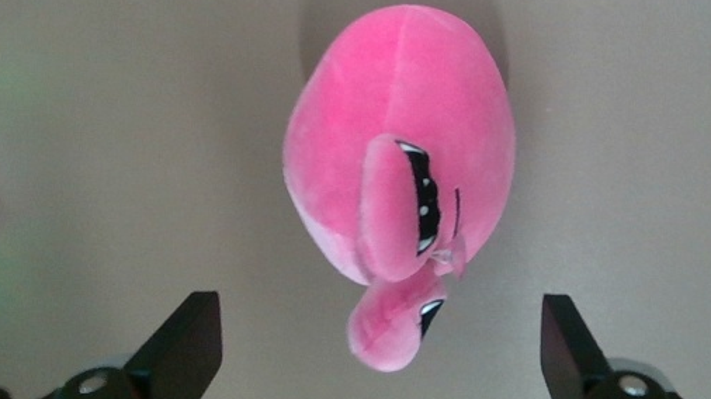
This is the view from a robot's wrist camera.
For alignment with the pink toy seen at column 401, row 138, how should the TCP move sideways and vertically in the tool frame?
Right 0.003 m and up 0.047 m.
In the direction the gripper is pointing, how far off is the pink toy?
0.094 m.
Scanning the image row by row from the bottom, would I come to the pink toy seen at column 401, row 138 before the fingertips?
No.
